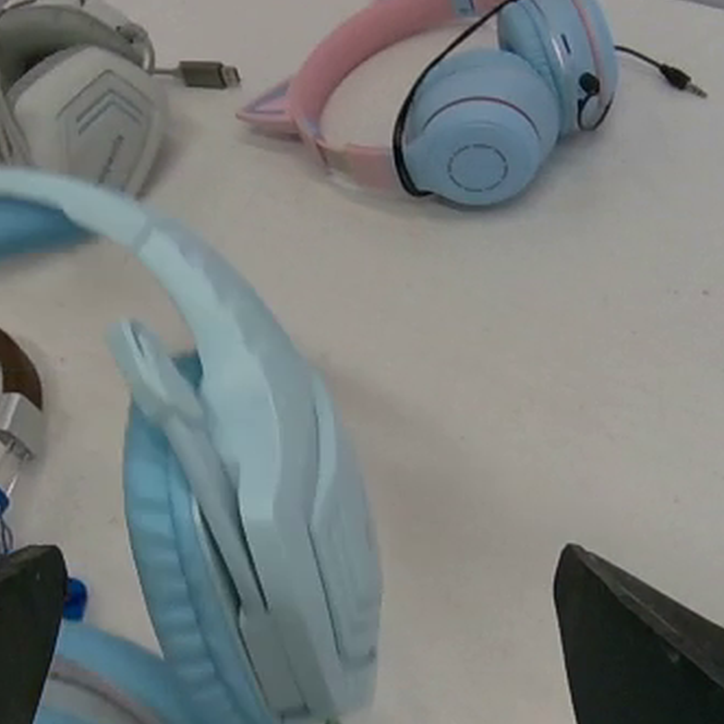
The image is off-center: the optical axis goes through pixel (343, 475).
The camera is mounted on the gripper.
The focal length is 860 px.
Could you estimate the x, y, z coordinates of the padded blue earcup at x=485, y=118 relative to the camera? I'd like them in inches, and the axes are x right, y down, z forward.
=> (3.0, -7.5, 17.9)
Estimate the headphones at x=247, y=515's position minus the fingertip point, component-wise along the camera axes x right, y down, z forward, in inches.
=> (-0.7, -0.3, 2.6)
